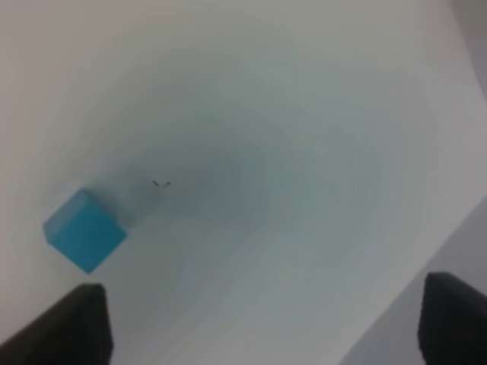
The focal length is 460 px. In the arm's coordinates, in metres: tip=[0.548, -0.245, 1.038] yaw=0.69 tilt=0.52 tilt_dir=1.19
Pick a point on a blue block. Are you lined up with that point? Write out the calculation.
Blue block: at (80, 230)
Going straight down, the gripper lands at: (76, 171)
Error right in the image ~ -0.006 m
Error up in the image ~ -0.038 m
Image right, in the arm's axes = (cos(yaw), sin(yaw)) = (cos(0.69), sin(0.69)) = (0.771, 0.637)
Image up, in the arm's axes = (-sin(yaw), cos(yaw)) = (-0.637, 0.771)
Move = error right * image right + error up * image up = -0.006 * (0.771, 0.637) + (-0.038) * (-0.637, 0.771) = (0.020, -0.033) m
Target = tip + move = (0.548, -0.245) + (0.020, -0.033) = (0.568, -0.278) m
Distance to move = sqrt(0.020**2 + (-0.033)**2) = 0.039 m
Lined up (within 0.02 m)? 0.039 >= 0.02, so no
